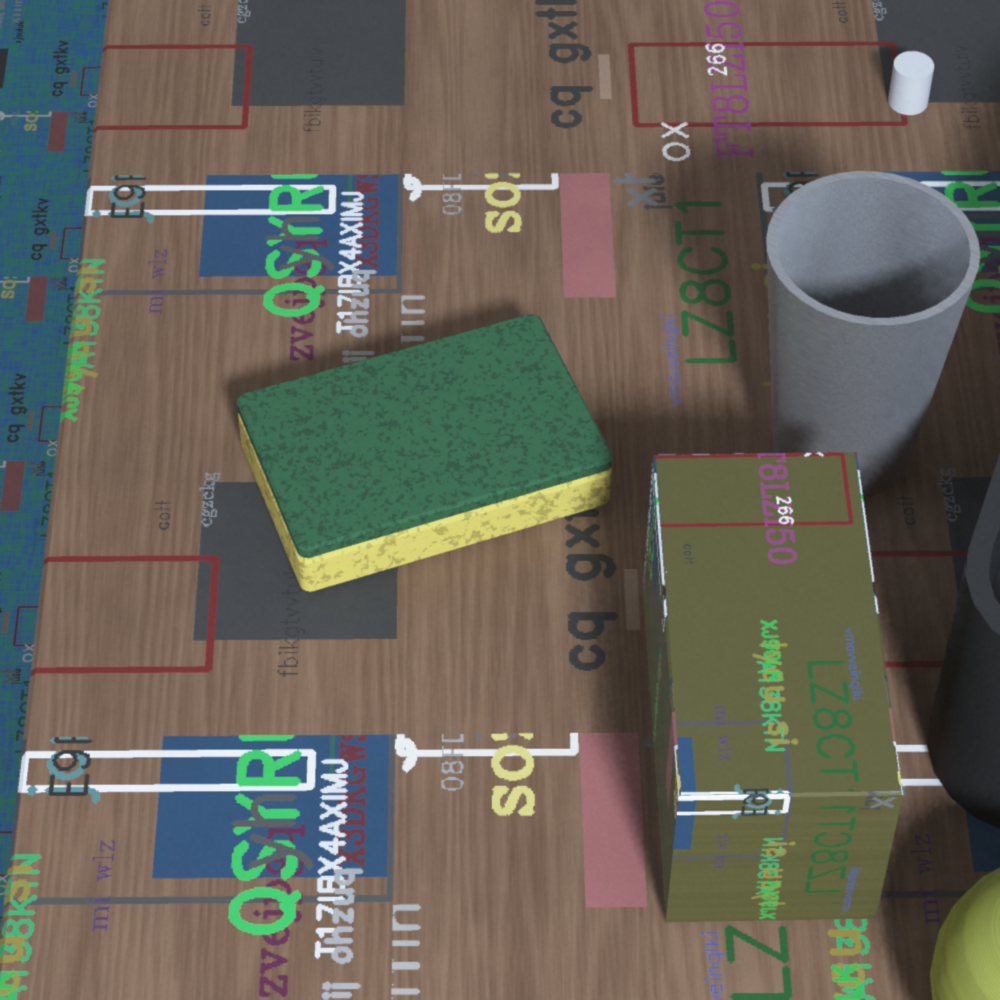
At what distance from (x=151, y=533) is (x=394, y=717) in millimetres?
110

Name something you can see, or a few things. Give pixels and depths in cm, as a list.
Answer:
- cup [872,273]: 90.8 cm
- sponge [423,451]: 90.4 cm

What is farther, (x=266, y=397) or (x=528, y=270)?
(x=528, y=270)

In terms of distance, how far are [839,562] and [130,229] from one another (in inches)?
12.61

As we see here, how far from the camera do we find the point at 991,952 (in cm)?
75.0

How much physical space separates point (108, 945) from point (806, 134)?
41.7 cm

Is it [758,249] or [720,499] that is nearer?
[720,499]

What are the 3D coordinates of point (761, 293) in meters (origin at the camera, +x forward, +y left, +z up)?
(0.982, -0.094, 0.074)

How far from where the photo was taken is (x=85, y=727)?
865 millimetres

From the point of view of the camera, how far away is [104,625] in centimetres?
89.0

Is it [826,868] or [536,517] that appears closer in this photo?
[826,868]

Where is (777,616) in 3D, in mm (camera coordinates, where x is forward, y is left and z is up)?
(806, -81, -34)

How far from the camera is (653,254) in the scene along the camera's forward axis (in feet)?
3.262

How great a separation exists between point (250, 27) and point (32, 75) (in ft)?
3.618

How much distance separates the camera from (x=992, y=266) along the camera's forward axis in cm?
99.1

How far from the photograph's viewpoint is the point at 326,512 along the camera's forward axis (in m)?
0.888

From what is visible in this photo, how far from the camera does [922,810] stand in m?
0.847

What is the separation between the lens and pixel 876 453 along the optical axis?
901 millimetres
